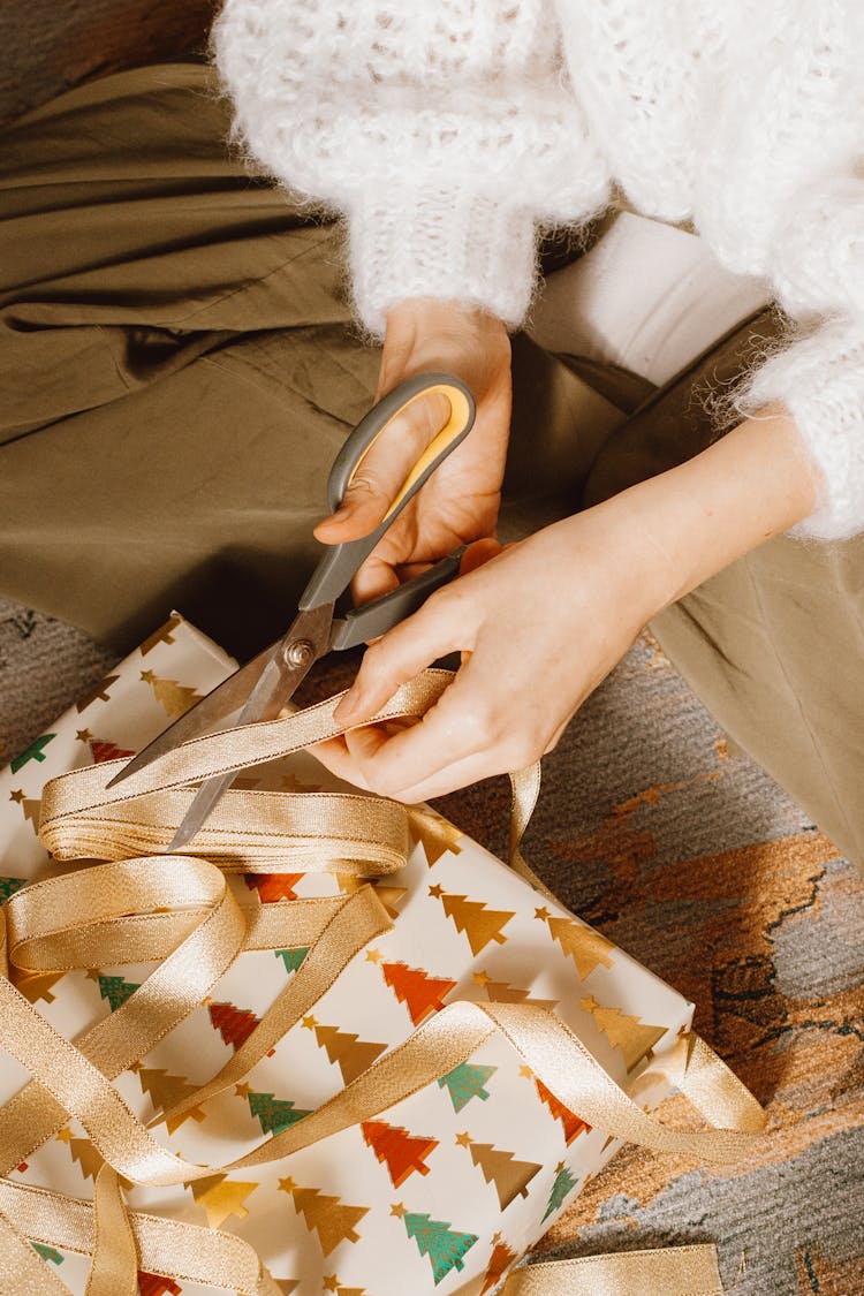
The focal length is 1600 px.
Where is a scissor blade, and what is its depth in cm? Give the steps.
Location: (266, 704)
Opposite edges: (169, 851), (331, 603)
Apparent span = sqrt((331 - 169)**2 + (851 - 603)**2) = 296 px
Actual span ~ 11.5 cm
Distance = focal length * actual span / apparent span = 1600 * 11.5 / 296 = 62.2 cm
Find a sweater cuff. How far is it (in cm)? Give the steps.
Location: (439, 252)
Opposite edges: (349, 247), (535, 259)
Apparent span = sqrt((535 - 349)**2 + (259 - 247)**2) = 186 px
Actual span ~ 7.8 cm
Distance = focal length * actual span / apparent span = 1600 * 7.8 / 186 = 67.1 cm
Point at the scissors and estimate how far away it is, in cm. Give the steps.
Location: (321, 599)
Opposite edges: (169, 848), (465, 389)
Apparent span = sqrt((465 - 169)**2 + (848 - 389)**2) = 546 px
Actual span ~ 21.2 cm
Distance = focal length * actual span / apparent span = 1600 * 21.2 / 546 = 62.1 cm
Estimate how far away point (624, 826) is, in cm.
86.0
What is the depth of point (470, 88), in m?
0.65
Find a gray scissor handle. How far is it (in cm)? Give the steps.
Location: (422, 472)
Opposite edges: (315, 607), (445, 373)
Apparent span = sqrt((445 - 315)**2 + (607 - 373)**2) = 268 px
Actual span ~ 10.1 cm
Distance = focal length * actual span / apparent span = 1600 * 10.1 / 268 = 60.3 cm
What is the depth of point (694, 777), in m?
0.87
